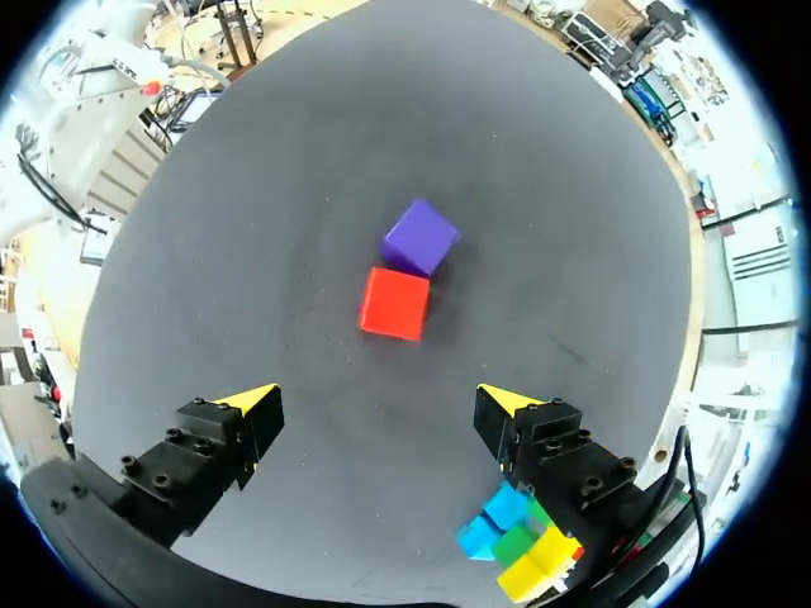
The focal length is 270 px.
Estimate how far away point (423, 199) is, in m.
0.164
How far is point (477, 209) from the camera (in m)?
0.168
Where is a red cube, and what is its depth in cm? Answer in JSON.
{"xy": [393, 302], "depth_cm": 12.7}
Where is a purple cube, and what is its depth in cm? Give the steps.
Pixel: (420, 234)
Opposite edges: (396, 224), (441, 260)
Apparent span = sqrt((441 - 396)^2 + (260 - 224)^2) = 58 px
Real span ≈ 2.9 cm
Depth = focal length * real span / apparent span = 270 * 2.9 / 58 = 13.5 cm
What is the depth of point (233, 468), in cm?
5.7
